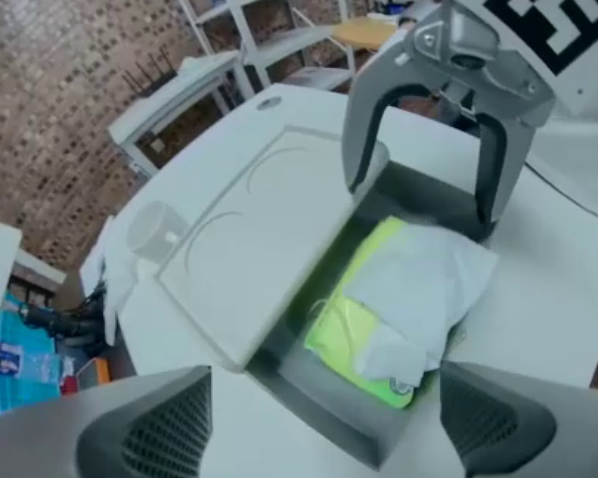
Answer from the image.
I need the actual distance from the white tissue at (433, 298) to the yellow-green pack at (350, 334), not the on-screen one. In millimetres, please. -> The distance is about 61 millimetres.
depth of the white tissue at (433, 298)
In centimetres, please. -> 12.2 centimetres from the camera.
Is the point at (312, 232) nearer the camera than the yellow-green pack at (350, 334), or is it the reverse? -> That would be the yellow-green pack at (350, 334).
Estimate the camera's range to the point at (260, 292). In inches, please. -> Around 7.1 inches.
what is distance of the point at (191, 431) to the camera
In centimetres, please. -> It's 6.2 centimetres away.
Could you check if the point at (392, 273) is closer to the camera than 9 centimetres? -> nope
